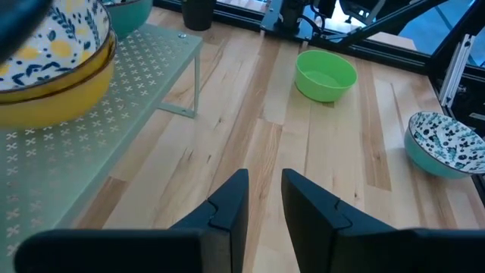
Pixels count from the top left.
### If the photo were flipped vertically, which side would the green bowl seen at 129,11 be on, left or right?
Left.

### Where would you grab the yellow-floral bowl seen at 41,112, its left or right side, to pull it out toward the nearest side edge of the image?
Left.

